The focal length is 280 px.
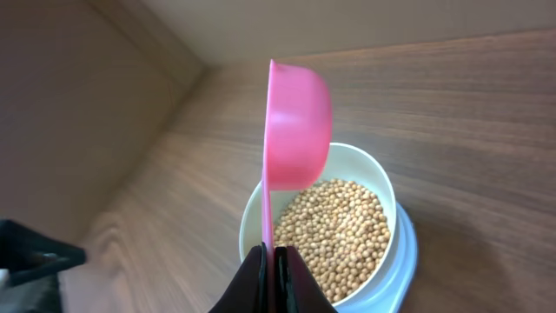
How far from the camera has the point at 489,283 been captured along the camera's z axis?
0.245 meters

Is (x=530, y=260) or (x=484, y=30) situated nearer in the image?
(x=530, y=260)

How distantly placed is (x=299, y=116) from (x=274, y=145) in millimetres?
16

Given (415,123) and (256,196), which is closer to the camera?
(256,196)

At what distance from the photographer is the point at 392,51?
47.1cm

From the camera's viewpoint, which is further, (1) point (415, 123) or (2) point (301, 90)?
(1) point (415, 123)

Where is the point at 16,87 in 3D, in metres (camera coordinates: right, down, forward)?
(-0.648, -0.172, 0.698)

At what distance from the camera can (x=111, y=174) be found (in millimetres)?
867

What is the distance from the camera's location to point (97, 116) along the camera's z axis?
81.2 cm

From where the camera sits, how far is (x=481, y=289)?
0.246m

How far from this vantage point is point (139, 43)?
0.839 meters

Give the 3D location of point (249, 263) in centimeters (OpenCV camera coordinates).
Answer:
(-0.7, 3.0, 7.7)

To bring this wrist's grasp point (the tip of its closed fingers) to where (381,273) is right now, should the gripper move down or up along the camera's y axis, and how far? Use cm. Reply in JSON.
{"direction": "down", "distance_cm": 6.1}

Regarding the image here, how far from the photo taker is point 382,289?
0.263 m

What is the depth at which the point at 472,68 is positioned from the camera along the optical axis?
0.365 metres

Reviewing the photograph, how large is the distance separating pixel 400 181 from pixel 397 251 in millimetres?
102

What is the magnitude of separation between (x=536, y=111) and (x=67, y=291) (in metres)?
0.997

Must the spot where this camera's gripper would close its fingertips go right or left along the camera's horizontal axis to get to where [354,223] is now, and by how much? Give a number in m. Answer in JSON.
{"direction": "right", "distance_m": 0.084}

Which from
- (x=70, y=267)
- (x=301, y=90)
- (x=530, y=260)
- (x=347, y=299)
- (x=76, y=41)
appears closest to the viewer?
(x=301, y=90)

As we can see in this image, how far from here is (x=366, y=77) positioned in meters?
0.475

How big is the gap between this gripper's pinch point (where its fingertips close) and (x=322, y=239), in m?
0.224

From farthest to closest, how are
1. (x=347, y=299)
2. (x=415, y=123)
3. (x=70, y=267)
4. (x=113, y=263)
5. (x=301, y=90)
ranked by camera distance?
(x=113, y=263) → (x=415, y=123) → (x=70, y=267) → (x=347, y=299) → (x=301, y=90)

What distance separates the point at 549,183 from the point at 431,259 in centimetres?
12.7

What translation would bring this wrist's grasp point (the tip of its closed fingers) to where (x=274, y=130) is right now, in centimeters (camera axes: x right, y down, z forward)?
(0.0, -4.5, 1.9)

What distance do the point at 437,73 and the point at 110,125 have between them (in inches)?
33.29

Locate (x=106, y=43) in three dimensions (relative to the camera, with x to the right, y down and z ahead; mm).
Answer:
(-478, -318, 791)

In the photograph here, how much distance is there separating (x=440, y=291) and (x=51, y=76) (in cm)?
94.2
